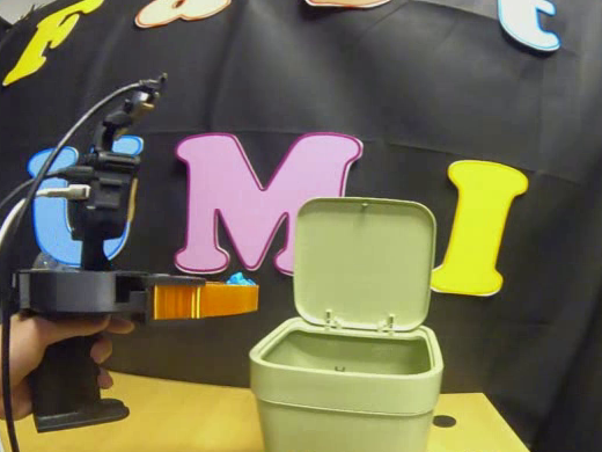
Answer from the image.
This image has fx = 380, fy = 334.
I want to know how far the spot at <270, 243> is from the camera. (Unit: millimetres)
approx. 703 millimeters

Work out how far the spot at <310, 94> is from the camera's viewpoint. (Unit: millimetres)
approx. 665 millimeters

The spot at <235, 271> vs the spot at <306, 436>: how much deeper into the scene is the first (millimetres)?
approx. 405 millimeters

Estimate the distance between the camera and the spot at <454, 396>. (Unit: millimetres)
approx. 716 millimeters

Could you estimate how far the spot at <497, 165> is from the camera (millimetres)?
approx. 624 millimeters

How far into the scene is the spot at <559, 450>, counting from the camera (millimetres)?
approx. 580 millimeters

